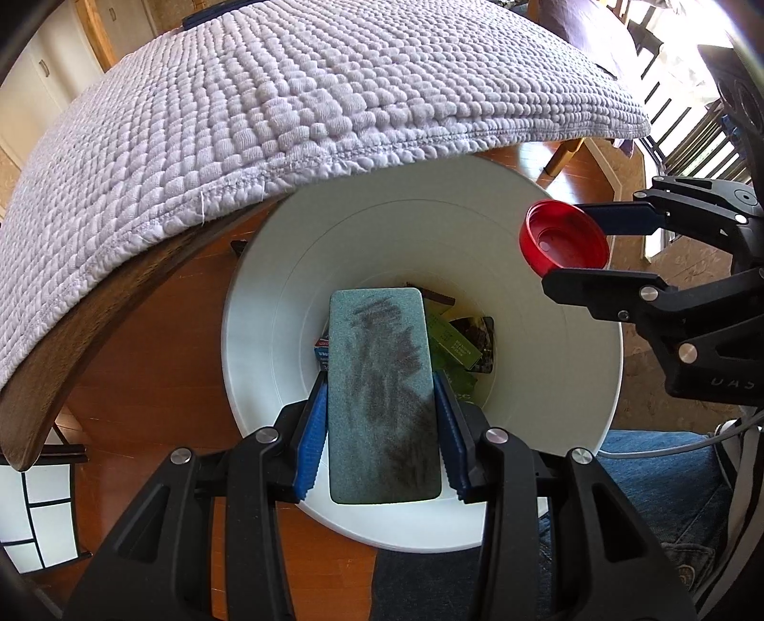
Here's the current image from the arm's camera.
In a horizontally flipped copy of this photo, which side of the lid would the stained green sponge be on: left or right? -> right
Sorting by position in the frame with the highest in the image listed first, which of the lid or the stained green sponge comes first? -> the lid
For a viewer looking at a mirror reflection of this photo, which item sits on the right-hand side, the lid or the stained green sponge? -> the stained green sponge
